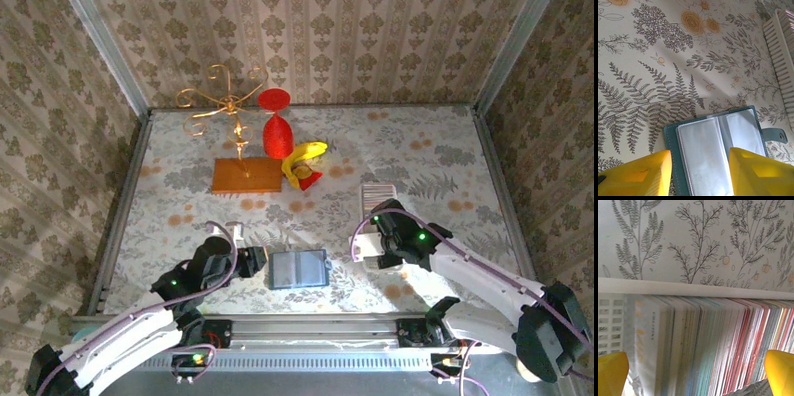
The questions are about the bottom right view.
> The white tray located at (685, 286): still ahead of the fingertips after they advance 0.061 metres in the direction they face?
No
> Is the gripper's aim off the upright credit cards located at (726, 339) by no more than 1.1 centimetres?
No
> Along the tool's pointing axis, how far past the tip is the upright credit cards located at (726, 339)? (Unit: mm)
Approx. 23 millimetres.
